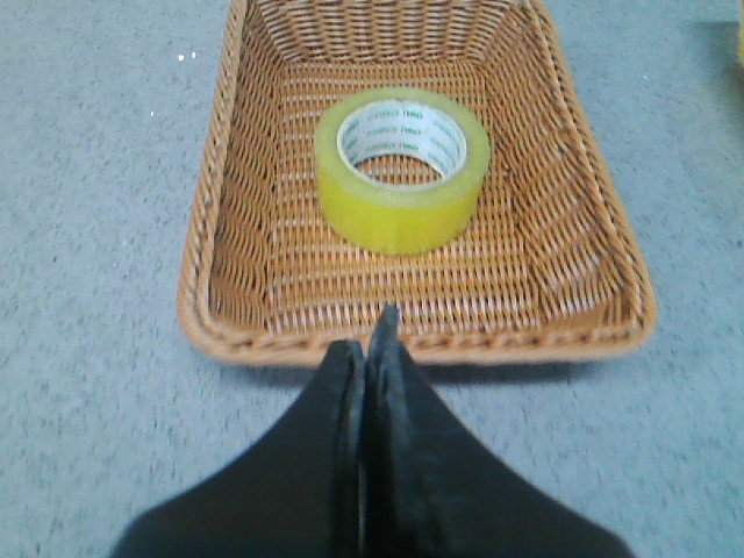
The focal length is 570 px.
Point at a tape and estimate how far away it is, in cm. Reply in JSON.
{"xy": [386, 217], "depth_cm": 33.7}
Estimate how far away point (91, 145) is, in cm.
43.2
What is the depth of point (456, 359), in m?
0.271
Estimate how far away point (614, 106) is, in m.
0.491
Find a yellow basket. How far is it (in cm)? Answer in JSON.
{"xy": [543, 279], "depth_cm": 35.8}
